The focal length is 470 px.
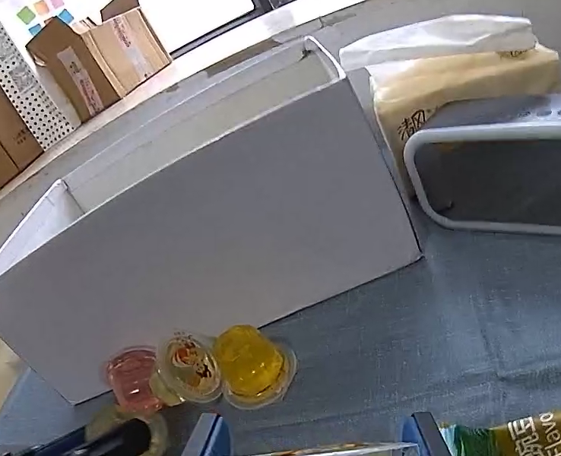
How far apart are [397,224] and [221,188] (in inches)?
3.90

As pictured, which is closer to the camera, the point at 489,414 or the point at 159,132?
the point at 489,414

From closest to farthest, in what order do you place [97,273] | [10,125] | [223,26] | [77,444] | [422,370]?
[422,370] → [77,444] → [97,273] → [10,125] → [223,26]

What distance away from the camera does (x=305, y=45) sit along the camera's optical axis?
0.395 m

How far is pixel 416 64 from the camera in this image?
11.82 inches

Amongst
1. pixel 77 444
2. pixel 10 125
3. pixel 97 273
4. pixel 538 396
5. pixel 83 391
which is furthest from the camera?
pixel 10 125

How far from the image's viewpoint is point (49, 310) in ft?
0.903

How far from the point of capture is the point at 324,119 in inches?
8.92

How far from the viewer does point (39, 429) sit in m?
0.321

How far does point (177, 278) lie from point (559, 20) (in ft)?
1.451

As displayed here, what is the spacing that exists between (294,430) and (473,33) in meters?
0.260

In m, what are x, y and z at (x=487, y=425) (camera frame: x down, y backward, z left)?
(0.079, -0.165, -0.085)

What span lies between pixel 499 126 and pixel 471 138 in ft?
0.057

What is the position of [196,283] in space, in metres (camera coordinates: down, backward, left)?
(0.032, -0.270, 0.049)

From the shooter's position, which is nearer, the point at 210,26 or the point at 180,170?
the point at 180,170

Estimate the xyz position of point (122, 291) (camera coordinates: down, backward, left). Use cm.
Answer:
(3.6, -27.0, 9.6)

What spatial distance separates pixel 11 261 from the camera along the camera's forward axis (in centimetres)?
33.5

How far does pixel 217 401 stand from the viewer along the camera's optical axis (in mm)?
256

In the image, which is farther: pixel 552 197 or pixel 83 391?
pixel 83 391

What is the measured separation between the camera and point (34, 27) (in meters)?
0.836

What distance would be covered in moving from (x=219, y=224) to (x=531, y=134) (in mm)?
170

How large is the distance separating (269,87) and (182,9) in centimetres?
77.0

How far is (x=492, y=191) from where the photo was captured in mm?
245
